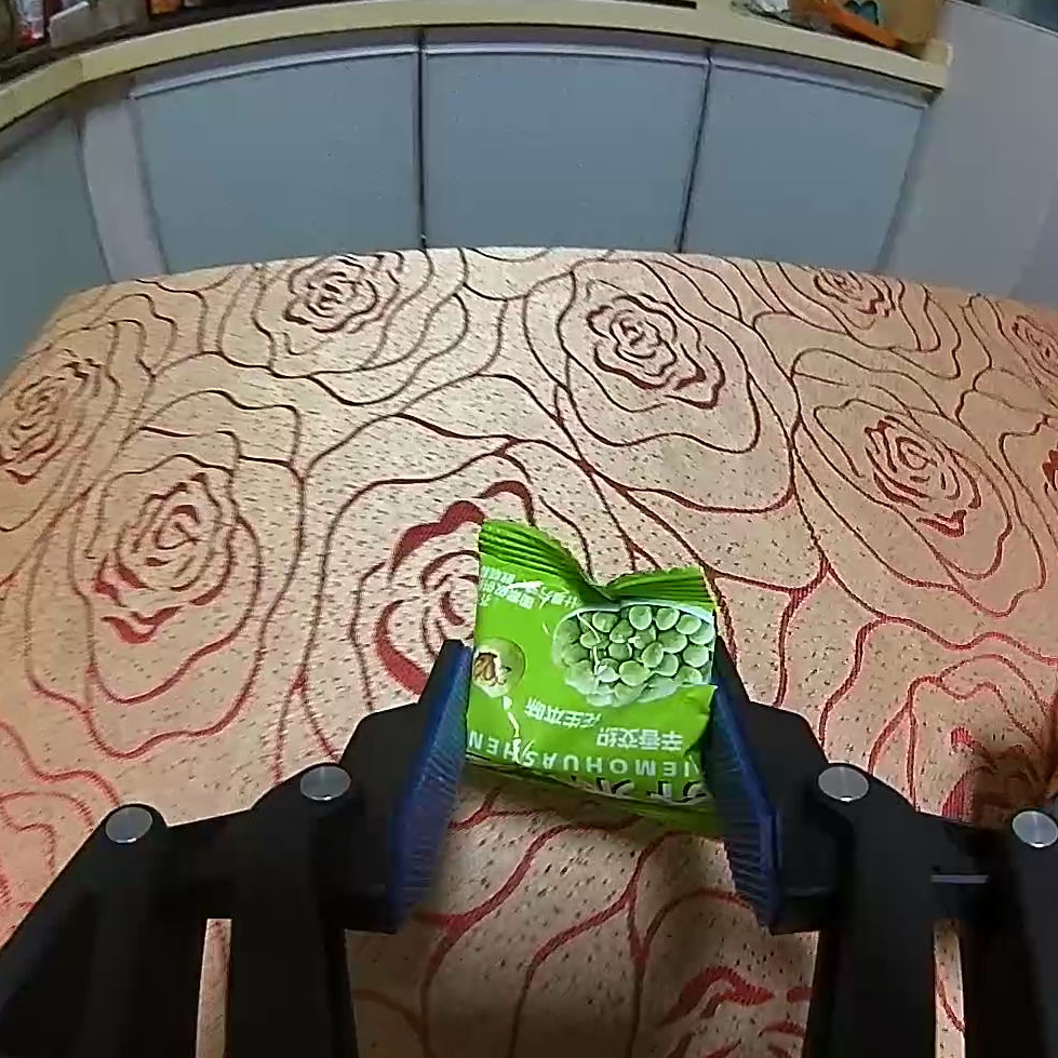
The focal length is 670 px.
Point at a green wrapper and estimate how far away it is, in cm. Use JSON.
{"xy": [591, 693], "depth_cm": 11.0}
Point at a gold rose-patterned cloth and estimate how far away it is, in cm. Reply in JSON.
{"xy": [196, 546], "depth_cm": 17.8}
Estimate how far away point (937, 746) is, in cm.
15.2
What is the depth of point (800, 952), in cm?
11.5
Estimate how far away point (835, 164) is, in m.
0.845
